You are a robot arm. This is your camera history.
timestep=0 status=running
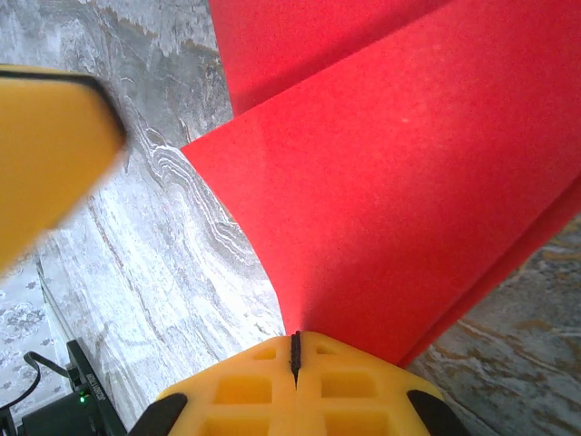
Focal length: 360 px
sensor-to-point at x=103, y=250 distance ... 235mm
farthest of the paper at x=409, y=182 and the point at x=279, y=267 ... The point at x=279, y=267
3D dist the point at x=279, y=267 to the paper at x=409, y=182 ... 45mm
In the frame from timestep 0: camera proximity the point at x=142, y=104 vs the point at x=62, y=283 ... The point at x=142, y=104
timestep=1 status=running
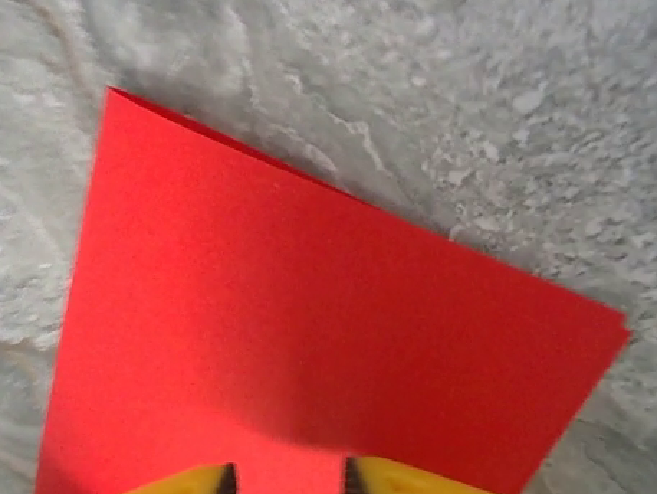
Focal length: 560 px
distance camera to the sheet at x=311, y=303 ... 97mm
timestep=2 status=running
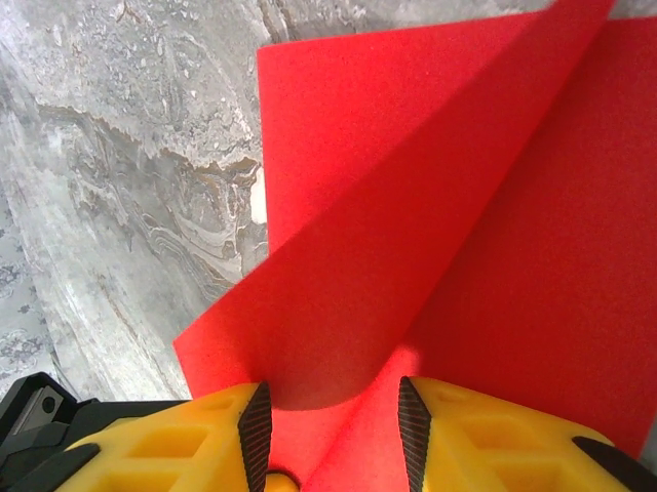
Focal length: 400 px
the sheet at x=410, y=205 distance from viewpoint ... 76mm
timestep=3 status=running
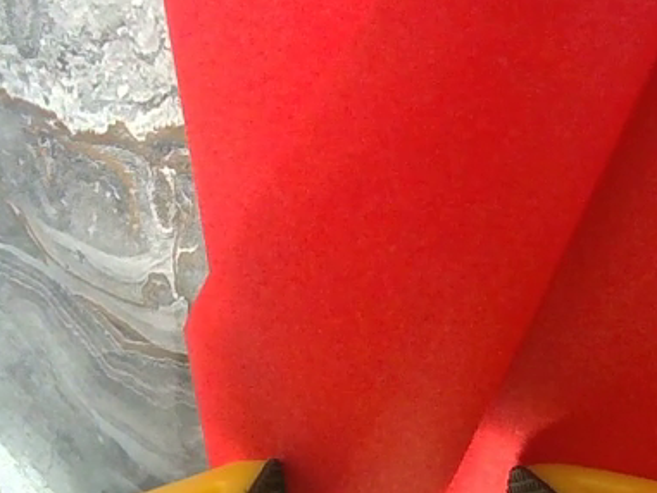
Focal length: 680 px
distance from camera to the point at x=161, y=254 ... 122mm
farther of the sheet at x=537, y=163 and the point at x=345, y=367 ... The point at x=345, y=367
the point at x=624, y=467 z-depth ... 77mm
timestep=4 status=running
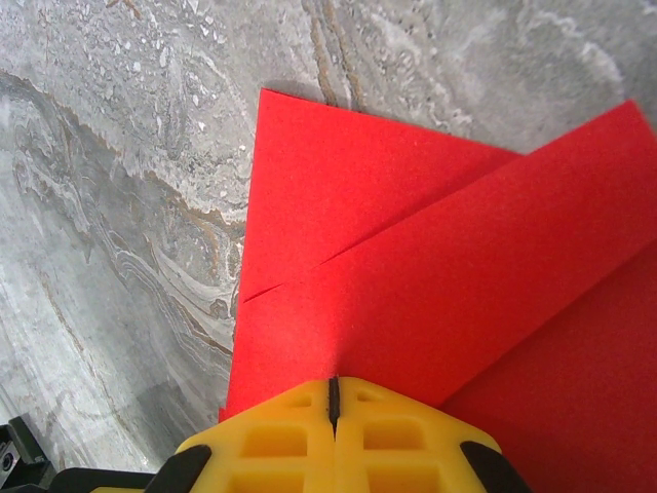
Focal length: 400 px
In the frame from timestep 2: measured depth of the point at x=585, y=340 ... 67mm
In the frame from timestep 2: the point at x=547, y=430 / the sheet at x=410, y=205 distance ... 44mm
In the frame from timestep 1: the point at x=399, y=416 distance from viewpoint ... 94mm
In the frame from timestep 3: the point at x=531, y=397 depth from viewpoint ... 80mm
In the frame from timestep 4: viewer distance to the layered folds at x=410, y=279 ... 78mm
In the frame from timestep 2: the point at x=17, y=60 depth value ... 272mm
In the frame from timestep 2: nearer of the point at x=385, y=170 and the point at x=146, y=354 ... The point at x=385, y=170
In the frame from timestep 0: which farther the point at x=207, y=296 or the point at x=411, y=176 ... The point at x=207, y=296
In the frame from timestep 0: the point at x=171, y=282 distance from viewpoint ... 158mm
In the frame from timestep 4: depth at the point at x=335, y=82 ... 77mm
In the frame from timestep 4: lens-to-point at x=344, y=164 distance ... 80mm
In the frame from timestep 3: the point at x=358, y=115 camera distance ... 75mm
